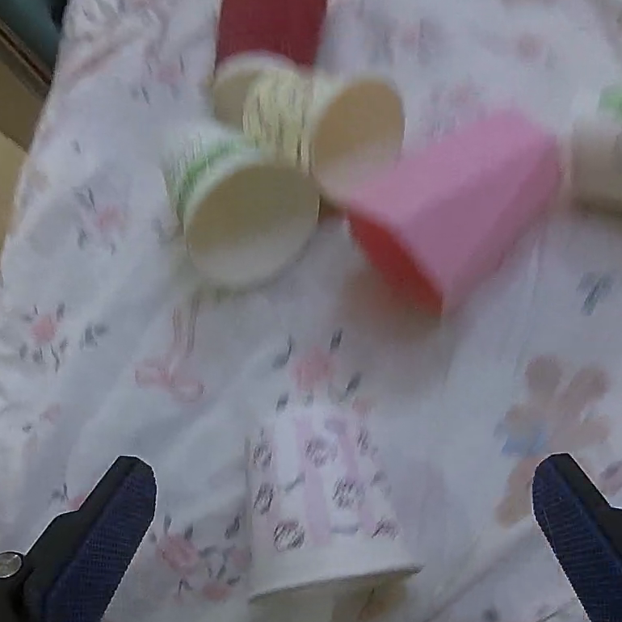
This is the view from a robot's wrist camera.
How wide does the hand have to open to take the pink-patterned paper cup seen at x=325, y=527? Tell me briefly.
The true width of the pink-patterned paper cup seen at x=325, y=527 is 5.3 cm.
How far is the pink-patterned paper cup seen at x=325, y=527 from me, looking through this camera? Tell me briefly.
The z-distance from the camera to the pink-patterned paper cup seen at x=325, y=527 is 16.3 cm.
